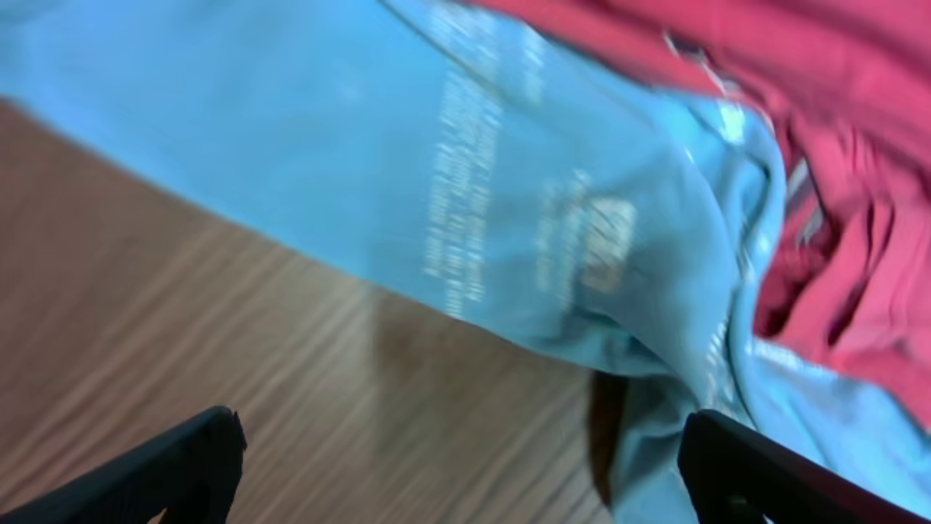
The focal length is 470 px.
Need the left-right offset of the garment @ (841, 95) wrt the fingertips. Use cm. About 16.7cm to the right, I think.
Determine the axial distance between the fingertips and the garment @ (841, 95). Use cm. 14.7cm or so.
